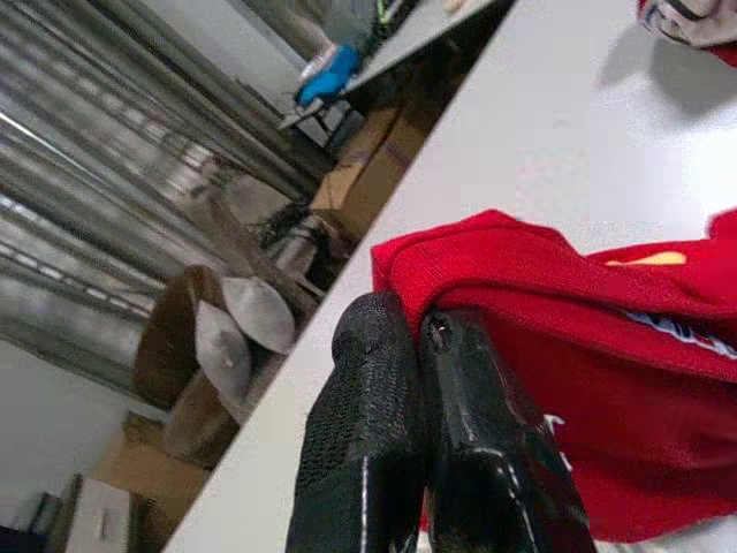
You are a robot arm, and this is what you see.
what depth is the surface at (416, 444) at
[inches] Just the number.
2.4

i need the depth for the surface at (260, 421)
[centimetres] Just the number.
64.6

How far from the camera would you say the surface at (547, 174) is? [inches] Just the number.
17.9

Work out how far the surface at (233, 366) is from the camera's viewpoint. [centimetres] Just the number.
131.1

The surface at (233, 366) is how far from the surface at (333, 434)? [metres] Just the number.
1.329

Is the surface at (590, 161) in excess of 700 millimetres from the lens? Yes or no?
no

